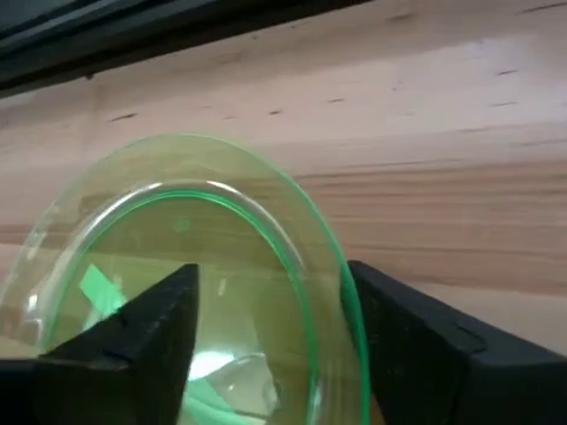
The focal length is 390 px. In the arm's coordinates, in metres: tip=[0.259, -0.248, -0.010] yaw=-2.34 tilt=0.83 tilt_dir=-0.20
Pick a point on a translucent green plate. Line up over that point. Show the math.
Translucent green plate: at (181, 201)
Where the gripper would land: (283, 279)
Gap right in the image ≈ -0.037 m
Gap up in the image ≈ 0.030 m
Image right, in the arm's axes = (cos(yaw), sin(yaw)) = (cos(-2.34), sin(-2.34)) = (-0.696, -0.718)
Image up, in the arm's axes = (-sin(yaw), cos(yaw)) = (0.718, -0.696)
Move = gap right · image right + gap up · image up = -0.037 · (-0.696, -0.718) + 0.030 · (0.718, -0.696) = (0.047, 0.006) m
New position = tip + move = (0.259, -0.248) + (0.047, 0.006) = (0.306, -0.242) m
Distance to move = √(0.047² + 0.006²) = 0.047 m
Lined up before moving (within 0.02 m)? 0.047 ≥ 0.02, so no
